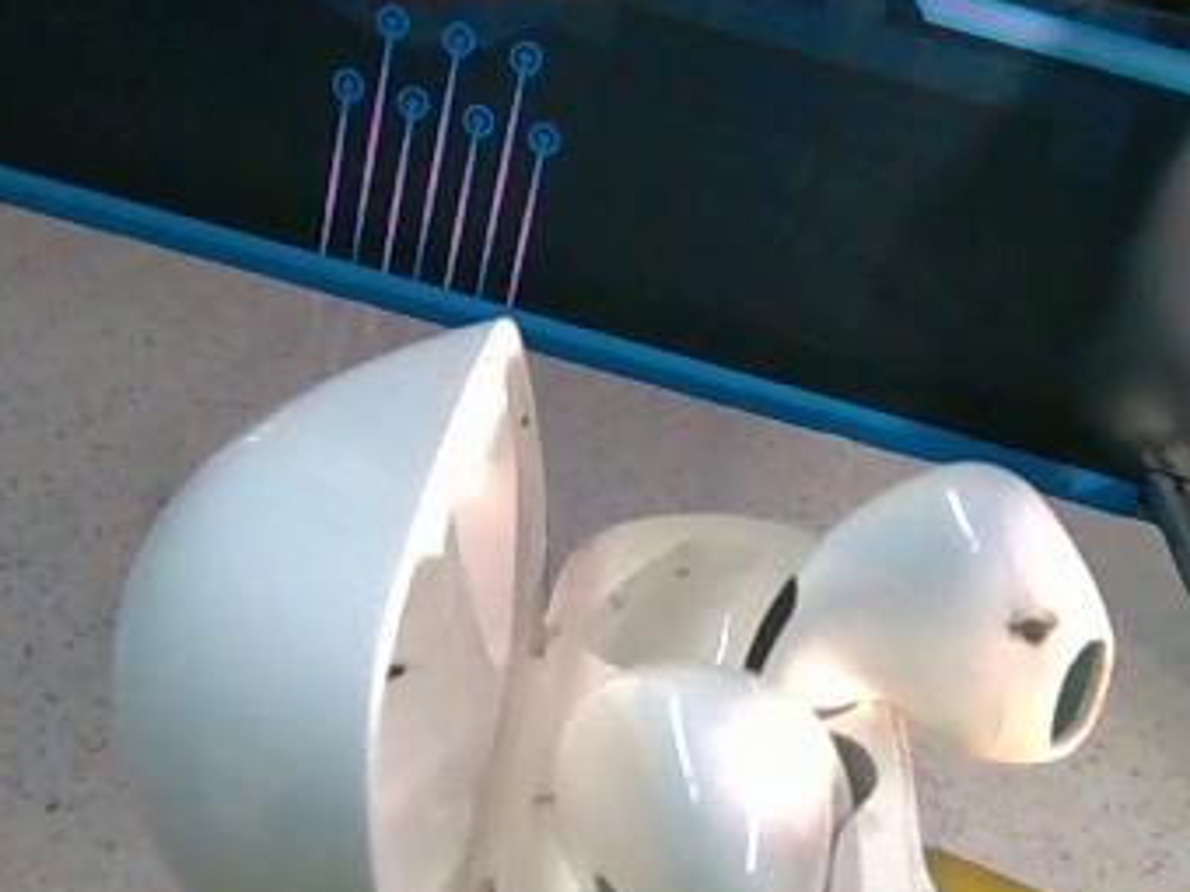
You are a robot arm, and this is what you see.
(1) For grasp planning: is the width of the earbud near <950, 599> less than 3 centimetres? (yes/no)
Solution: Yes.
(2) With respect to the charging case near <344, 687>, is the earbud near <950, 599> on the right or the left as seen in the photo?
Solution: Right.
